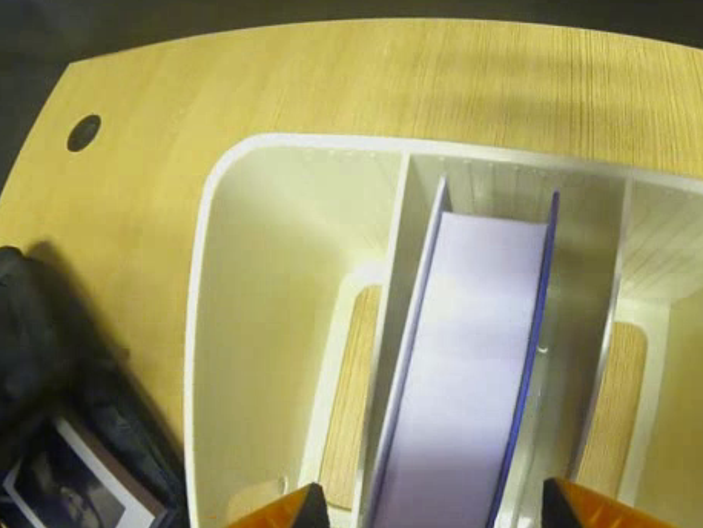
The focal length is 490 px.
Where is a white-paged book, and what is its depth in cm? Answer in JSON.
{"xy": [456, 398], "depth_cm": 10.8}
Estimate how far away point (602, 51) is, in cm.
35.4
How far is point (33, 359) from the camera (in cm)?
33.0
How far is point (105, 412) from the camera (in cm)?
34.8
